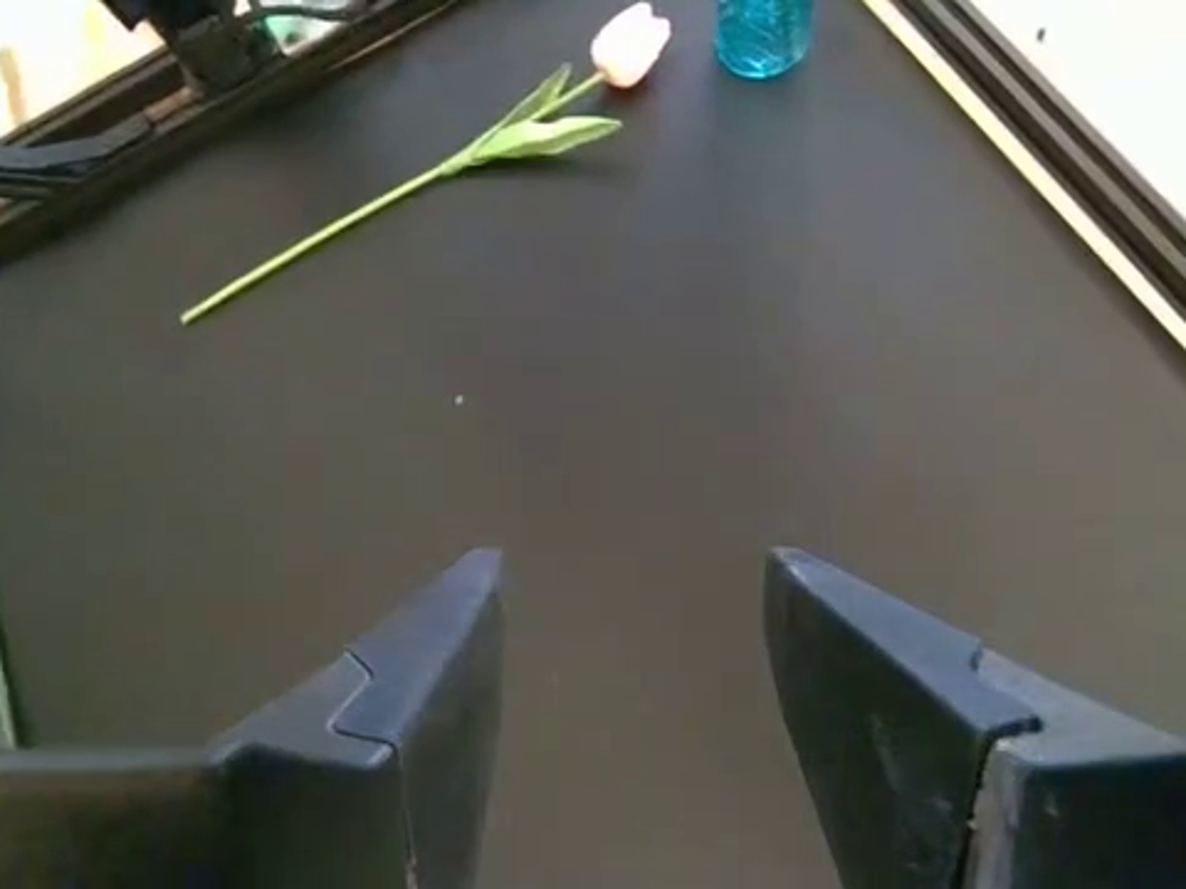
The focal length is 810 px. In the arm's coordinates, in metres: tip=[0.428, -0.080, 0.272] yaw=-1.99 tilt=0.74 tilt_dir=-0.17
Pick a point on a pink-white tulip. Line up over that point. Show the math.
Pink-white tulip: pixel (623, 43)
Spot straight below the gripper: (737, 694)
Gap right in the image ≈ -0.041 m
Gap up in the image ≈ 0.356 m
Image right, in the arm's axes = (cos(yaw), sin(yaw)) = (cos(-1.99), sin(-1.99)) = (-0.407, -0.913)
Image up, in the arm's axes = (-sin(yaw), cos(yaw)) = (0.913, -0.407)
Move = gap right × image right + gap up × image up = -0.041 × (-0.407, -0.913) + 0.356 × (0.913, -0.407) = (0.342, -0.107) m
Target = tip + move = (0.428, -0.080) + (0.342, -0.107) = (0.770, -0.187) m
Distance to move = √(0.342² + (-0.107)²) = 0.358 m
Lined up before moving (within 0.02 m)? 0.358 ≥ 0.02, so no
